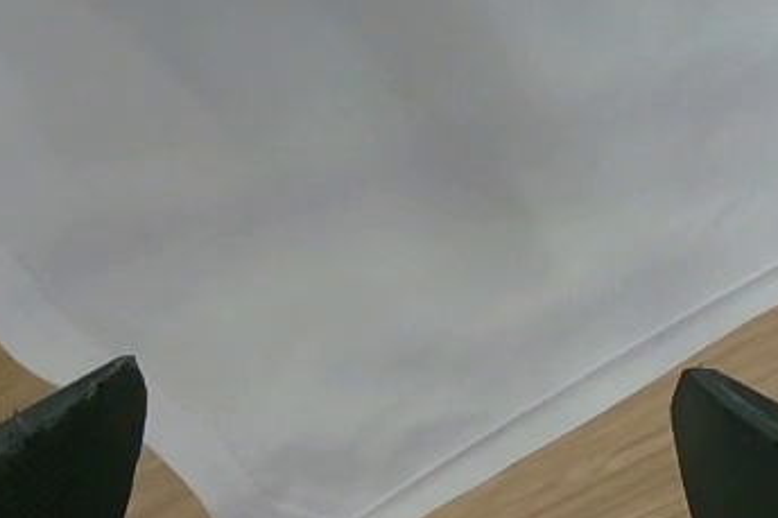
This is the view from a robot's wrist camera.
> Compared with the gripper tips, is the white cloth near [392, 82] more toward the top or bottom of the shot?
top
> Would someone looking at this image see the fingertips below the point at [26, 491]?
no
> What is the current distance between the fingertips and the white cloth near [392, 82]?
0.065 m
